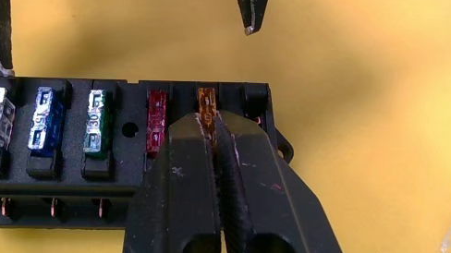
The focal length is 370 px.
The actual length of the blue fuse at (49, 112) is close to 2 cm.
